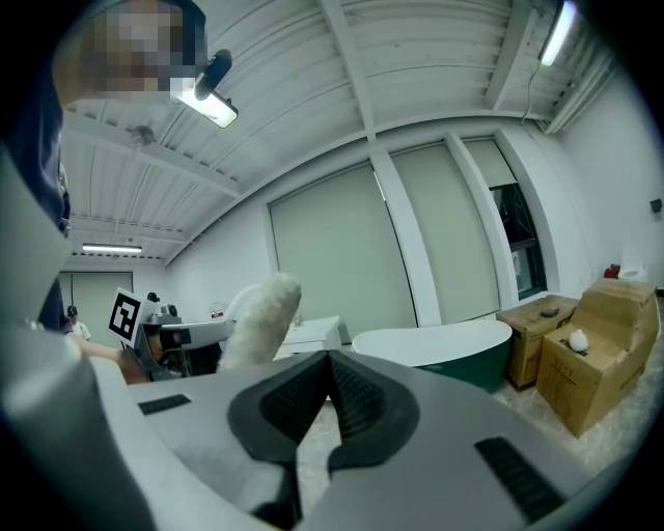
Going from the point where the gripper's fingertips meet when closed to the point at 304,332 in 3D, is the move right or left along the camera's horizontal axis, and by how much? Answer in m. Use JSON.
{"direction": "left", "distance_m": 0.242}

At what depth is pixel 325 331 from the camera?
128.2cm

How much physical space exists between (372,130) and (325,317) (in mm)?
2195

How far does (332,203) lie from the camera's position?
1818 millimetres

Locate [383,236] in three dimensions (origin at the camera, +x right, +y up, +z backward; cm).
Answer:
(55.8, 34.3, -163.1)

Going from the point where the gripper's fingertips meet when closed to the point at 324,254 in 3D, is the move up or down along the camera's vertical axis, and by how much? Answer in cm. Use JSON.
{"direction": "up", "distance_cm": 21.9}

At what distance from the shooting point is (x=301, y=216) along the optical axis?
1945 mm

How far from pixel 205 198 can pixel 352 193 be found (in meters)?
2.137

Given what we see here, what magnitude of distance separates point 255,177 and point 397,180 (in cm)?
175.5

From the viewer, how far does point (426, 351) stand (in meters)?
1.156

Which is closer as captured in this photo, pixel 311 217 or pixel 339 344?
pixel 339 344

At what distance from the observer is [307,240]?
190.4 cm

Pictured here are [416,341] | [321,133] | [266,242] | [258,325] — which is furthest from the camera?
[266,242]

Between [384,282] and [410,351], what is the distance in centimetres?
72.1

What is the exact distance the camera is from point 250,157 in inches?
59.64

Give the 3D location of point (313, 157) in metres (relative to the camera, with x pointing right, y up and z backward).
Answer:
(-0.210, 1.313, -1.611)

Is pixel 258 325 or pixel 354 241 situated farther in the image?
pixel 354 241

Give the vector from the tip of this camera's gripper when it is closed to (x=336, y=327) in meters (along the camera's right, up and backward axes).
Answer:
(0.056, -0.534, -1.408)

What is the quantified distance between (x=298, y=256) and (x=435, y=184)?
72.12 inches

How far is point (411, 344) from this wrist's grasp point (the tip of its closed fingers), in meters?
1.483

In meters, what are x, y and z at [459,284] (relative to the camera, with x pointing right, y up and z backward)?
(1.314, -0.165, -1.356)

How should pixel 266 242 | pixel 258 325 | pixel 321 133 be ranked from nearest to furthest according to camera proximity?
pixel 258 325 → pixel 321 133 → pixel 266 242

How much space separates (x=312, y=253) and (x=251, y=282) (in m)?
0.926

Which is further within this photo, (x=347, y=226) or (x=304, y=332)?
(x=347, y=226)

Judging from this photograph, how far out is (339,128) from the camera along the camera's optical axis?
1405mm

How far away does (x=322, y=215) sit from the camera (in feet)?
6.084

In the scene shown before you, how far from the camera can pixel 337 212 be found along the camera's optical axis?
1795mm
